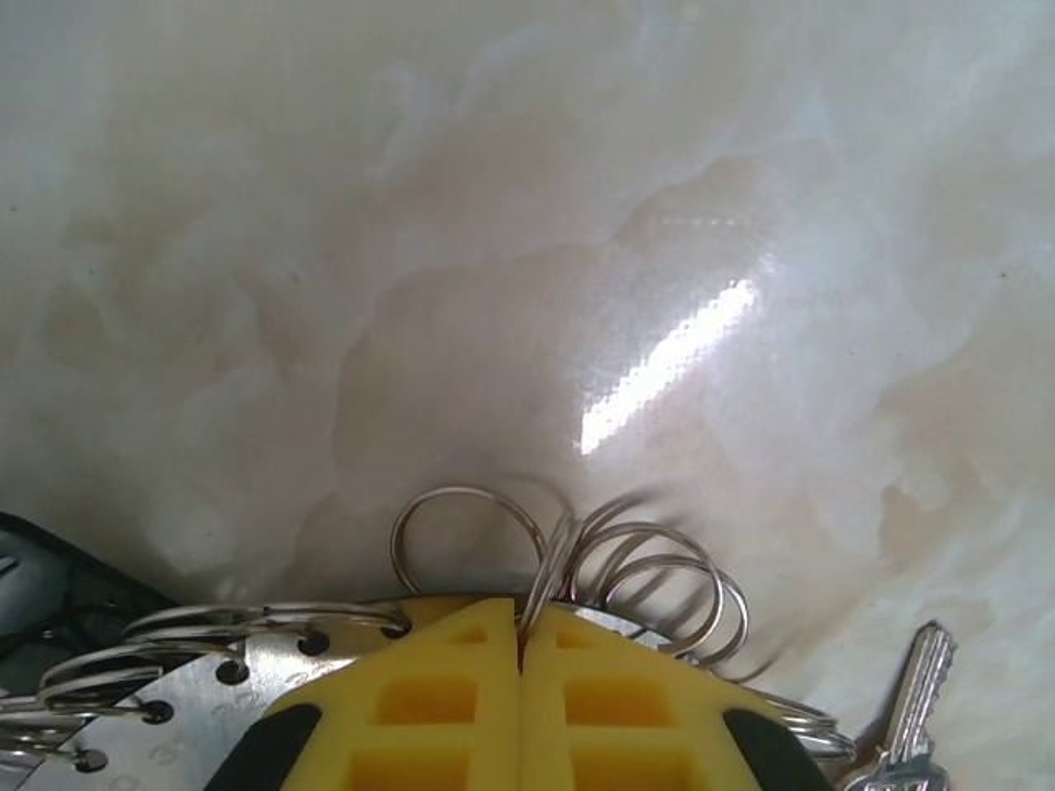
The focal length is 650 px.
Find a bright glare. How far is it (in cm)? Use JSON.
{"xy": [701, 330], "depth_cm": 8.8}
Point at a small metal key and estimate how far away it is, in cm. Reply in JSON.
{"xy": [902, 767], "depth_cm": 13.4}
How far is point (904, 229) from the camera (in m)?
0.09
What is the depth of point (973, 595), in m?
0.12
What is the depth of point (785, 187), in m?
0.08
